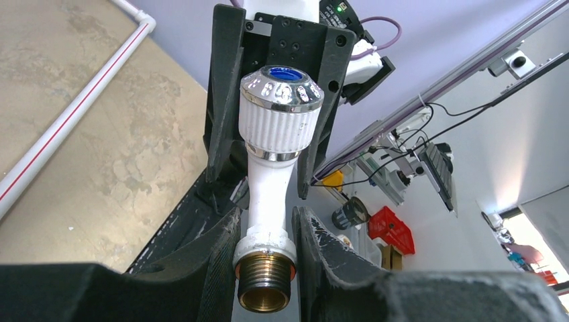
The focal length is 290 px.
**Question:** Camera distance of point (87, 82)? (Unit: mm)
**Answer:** about 552 mm

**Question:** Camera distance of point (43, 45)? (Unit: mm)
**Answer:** about 527 mm

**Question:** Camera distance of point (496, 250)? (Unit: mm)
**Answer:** about 2559 mm

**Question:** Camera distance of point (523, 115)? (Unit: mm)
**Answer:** about 2160 mm

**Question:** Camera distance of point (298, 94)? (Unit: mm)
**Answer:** about 118 mm

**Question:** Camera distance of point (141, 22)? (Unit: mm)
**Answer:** about 757 mm

